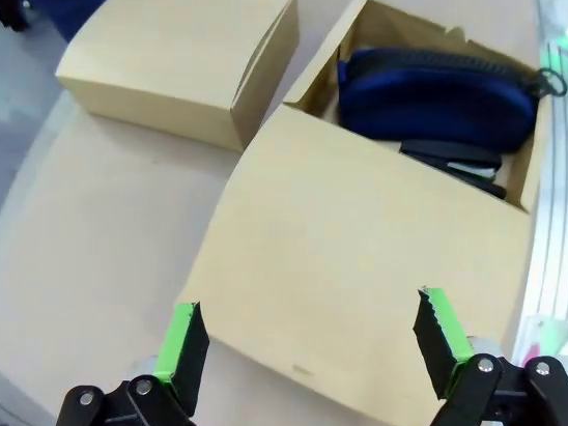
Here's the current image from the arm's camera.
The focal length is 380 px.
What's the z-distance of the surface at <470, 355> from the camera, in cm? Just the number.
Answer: 9.4
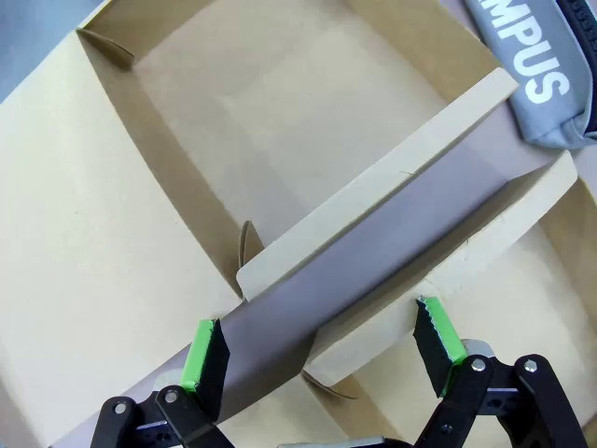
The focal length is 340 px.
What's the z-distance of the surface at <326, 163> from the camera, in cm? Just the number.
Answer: 24.3
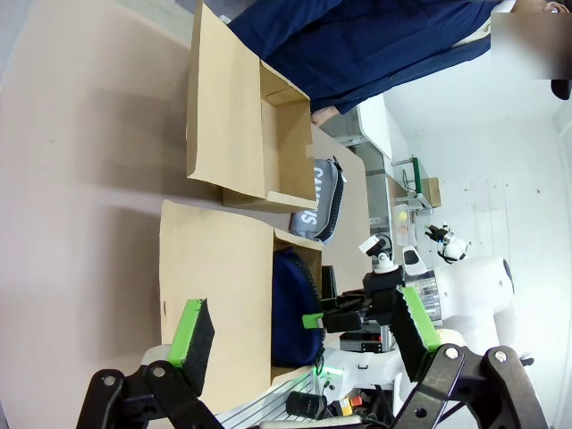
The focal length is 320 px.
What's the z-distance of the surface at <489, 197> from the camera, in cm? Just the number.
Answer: 291.5
